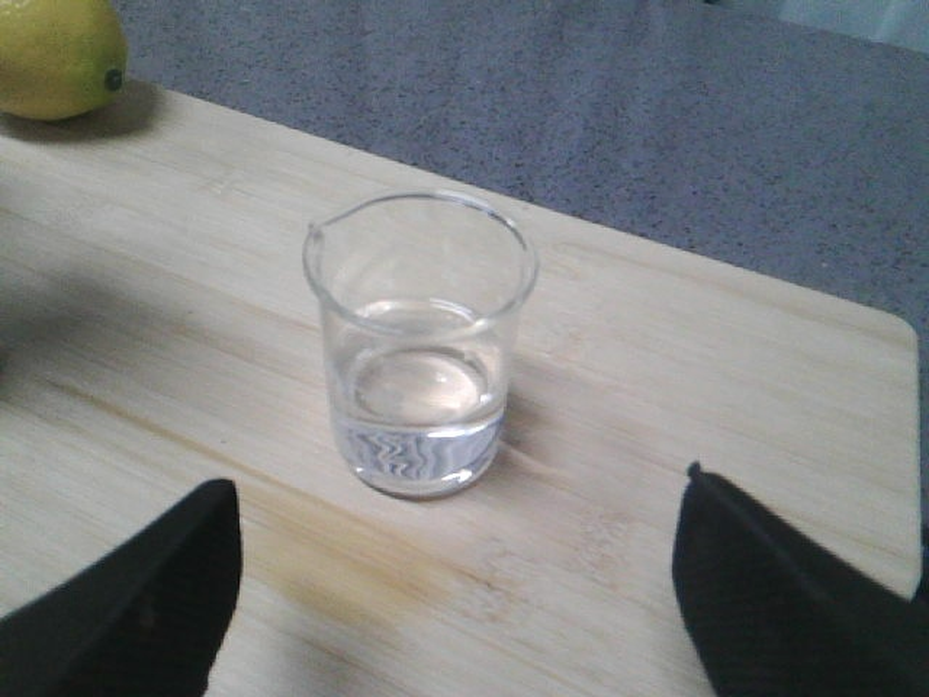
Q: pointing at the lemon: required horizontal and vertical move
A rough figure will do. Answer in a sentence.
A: To aim the arm at the lemon, jog it 0.14 m left and 0.08 m up.
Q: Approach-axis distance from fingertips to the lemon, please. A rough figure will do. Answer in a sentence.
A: In the gripper's forward direction, the gap from the tips to the lemon measures 0.18 m.
